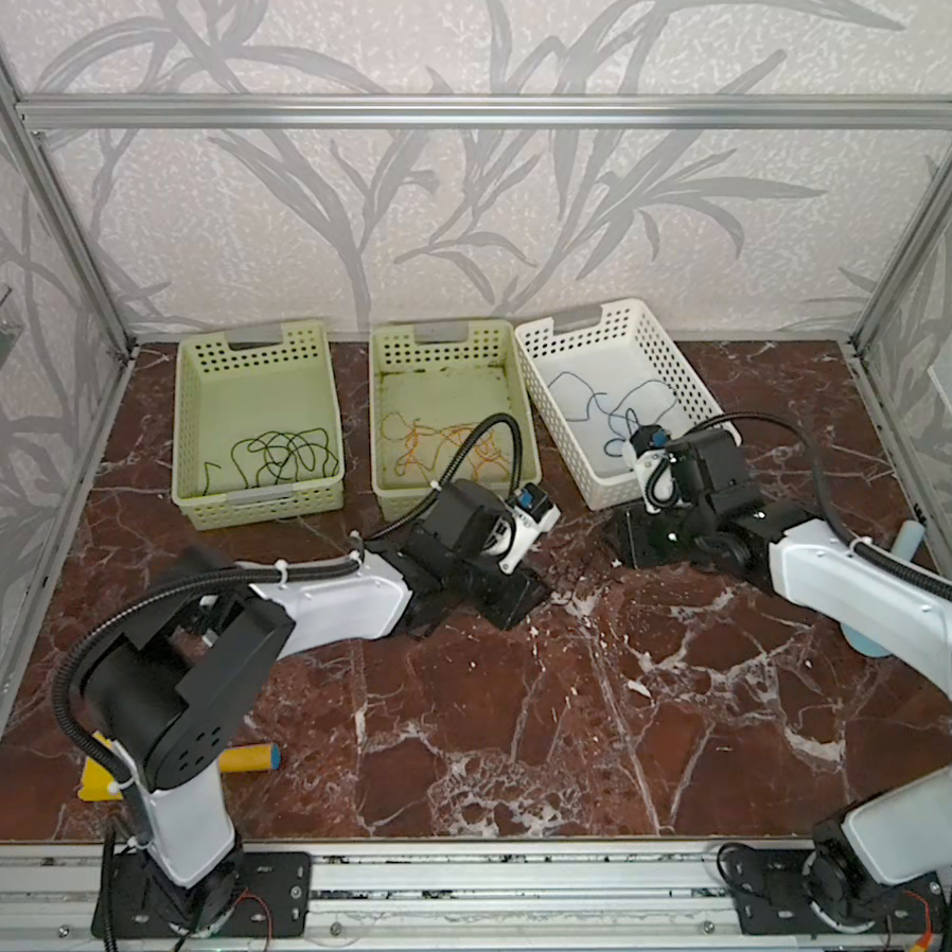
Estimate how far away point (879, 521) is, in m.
1.030
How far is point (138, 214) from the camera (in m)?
1.102
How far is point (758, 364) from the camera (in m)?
1.213
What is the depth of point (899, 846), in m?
0.600
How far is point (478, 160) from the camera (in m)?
1.043
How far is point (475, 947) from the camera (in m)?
0.729
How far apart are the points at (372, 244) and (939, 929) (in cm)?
101.9
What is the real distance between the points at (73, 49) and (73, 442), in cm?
53.9
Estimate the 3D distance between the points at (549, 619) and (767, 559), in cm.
35.4
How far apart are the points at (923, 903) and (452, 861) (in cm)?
45.2
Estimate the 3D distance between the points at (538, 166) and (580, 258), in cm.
17.2
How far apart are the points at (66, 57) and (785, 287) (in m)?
1.046
